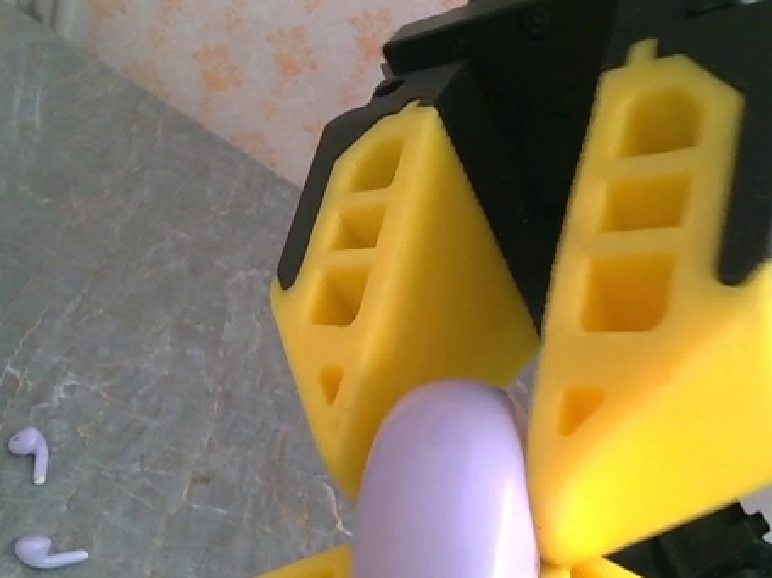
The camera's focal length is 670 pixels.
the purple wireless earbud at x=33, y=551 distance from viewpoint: 32.6 cm
